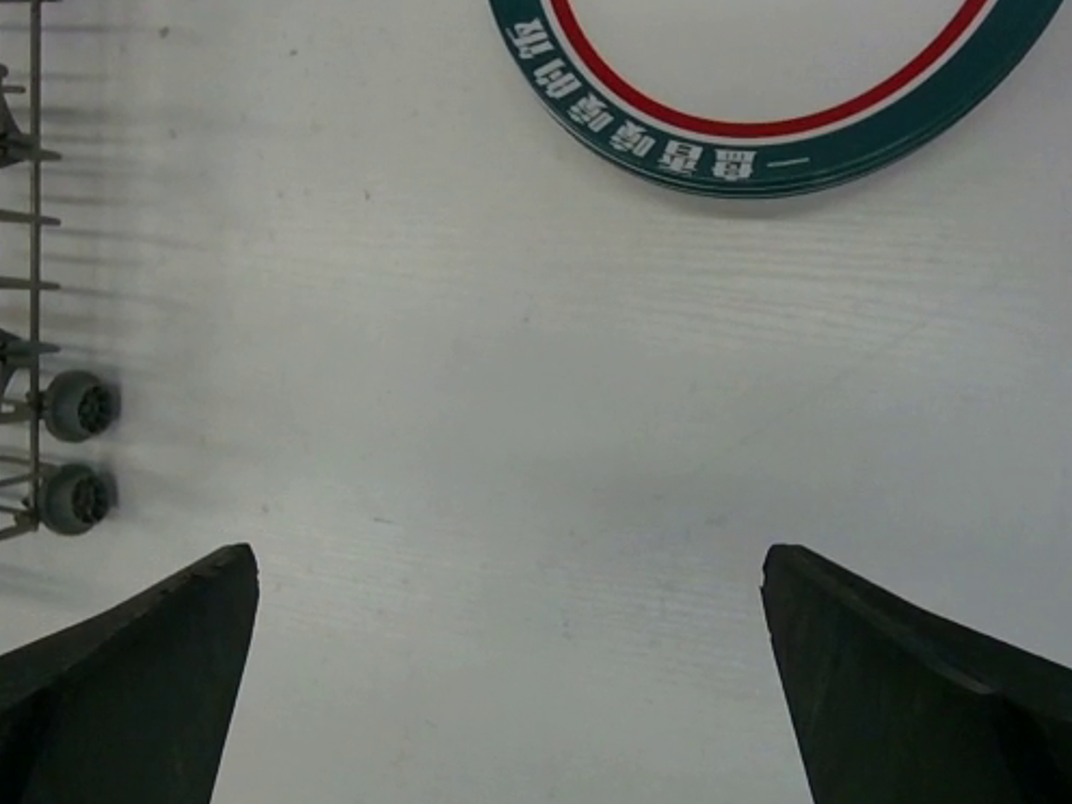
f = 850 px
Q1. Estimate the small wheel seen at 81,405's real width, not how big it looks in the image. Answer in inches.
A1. Roughly 1.4 inches.

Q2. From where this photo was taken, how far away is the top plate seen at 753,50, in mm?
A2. The camera is 317 millimeters from the top plate seen at 753,50.

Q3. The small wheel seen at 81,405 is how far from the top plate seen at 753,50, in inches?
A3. Approximately 13.3 inches.

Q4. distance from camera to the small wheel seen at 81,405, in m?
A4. Looks like 0.406 meters.

